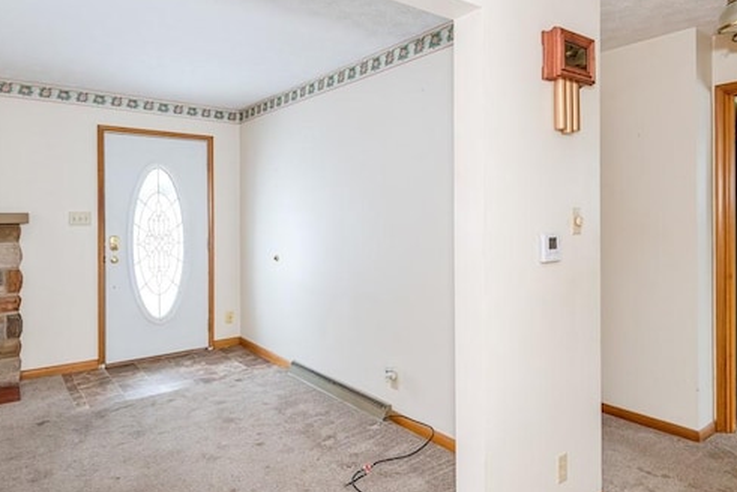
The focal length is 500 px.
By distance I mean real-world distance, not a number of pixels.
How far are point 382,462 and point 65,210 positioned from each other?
3146 millimetres

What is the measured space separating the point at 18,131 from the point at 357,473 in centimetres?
350

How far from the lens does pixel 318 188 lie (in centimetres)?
371

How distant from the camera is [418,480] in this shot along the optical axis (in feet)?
8.14

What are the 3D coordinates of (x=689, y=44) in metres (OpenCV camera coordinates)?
(1.77, -1.12, 2.79)

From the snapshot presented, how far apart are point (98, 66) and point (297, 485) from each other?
2919 millimetres

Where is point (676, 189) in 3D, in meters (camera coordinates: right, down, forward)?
(1.75, -0.33, 2.92)

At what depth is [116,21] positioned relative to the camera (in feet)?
8.23

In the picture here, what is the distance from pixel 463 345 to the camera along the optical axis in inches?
70.8

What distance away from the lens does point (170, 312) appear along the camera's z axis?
448 cm

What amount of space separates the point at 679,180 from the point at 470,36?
1.89 metres

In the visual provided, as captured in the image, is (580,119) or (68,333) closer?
(580,119)

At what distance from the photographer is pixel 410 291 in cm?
303

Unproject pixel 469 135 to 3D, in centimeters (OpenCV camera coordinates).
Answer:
(34, -38, 172)

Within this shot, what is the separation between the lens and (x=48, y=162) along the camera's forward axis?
12.6ft

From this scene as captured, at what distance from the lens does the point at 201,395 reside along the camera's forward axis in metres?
3.55

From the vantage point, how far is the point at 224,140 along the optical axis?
15.5ft

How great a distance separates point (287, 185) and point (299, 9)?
1807 mm

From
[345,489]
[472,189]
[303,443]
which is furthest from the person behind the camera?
[303,443]

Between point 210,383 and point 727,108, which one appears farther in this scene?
point 210,383

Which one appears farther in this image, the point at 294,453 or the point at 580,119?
the point at 294,453

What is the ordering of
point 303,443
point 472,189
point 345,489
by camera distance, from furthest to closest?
point 303,443 → point 345,489 → point 472,189

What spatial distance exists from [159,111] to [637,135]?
3.72 metres
